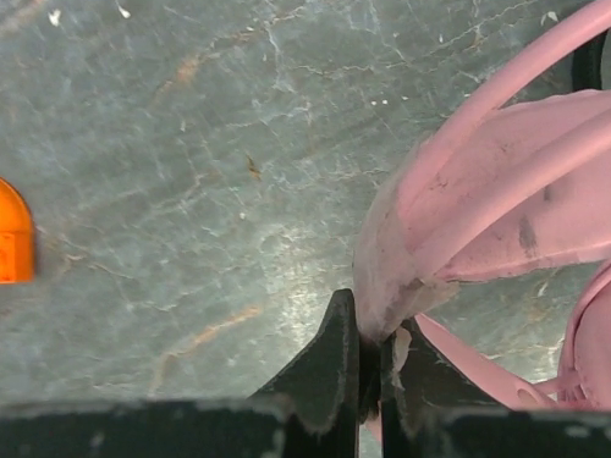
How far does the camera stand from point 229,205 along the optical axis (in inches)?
14.44

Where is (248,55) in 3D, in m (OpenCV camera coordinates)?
(-0.036, -0.116, 0.363)

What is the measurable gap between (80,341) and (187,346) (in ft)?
0.246

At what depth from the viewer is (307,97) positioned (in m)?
0.357

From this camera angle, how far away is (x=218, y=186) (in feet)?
1.207

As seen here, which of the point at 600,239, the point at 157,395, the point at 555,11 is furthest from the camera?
the point at 157,395

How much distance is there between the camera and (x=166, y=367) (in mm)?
376

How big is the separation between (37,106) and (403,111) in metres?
0.248

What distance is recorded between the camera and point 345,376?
8.8 cm

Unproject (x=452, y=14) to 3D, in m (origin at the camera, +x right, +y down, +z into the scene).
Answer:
(0.098, -0.142, 0.341)

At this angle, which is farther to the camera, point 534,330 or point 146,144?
point 146,144

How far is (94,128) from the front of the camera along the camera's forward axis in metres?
0.380

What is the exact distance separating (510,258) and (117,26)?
1.159ft

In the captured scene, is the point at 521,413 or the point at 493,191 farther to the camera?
the point at 493,191

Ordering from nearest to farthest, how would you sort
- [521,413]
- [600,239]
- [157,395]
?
[521,413], [600,239], [157,395]

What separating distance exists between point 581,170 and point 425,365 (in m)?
0.050

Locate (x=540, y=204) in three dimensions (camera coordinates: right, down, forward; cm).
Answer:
(4.6, -0.5, 9.9)

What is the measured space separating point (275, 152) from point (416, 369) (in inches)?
11.24

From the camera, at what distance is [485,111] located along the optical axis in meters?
0.097

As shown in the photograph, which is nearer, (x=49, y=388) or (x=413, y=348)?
(x=413, y=348)

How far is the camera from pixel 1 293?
393 millimetres

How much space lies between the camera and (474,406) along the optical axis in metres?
0.069

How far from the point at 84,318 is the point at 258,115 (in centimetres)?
18.3
